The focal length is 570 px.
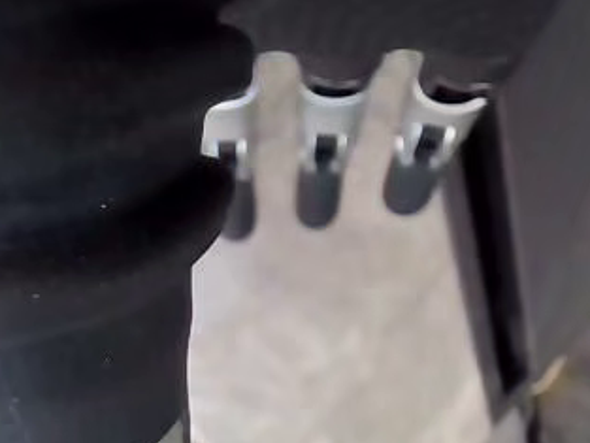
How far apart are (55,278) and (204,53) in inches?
1.06

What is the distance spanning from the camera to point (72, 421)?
0.066 metres

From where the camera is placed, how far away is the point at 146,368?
0.071m

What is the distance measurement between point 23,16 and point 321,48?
0.048 m

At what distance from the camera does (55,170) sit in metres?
0.052

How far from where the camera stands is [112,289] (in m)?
0.059

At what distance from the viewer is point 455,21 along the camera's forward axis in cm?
7.9

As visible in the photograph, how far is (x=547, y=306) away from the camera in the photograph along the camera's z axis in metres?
0.296

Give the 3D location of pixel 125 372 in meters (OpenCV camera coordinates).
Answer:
(-0.021, 0.019, 0.069)

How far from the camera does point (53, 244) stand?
56 mm

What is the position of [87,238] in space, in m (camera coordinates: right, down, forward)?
(-0.021, 0.002, 0.057)

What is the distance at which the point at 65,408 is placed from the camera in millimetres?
65

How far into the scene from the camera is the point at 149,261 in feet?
0.203

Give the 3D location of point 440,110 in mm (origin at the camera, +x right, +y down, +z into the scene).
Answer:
(29, -22, 120)

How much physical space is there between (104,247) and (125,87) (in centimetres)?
1.6
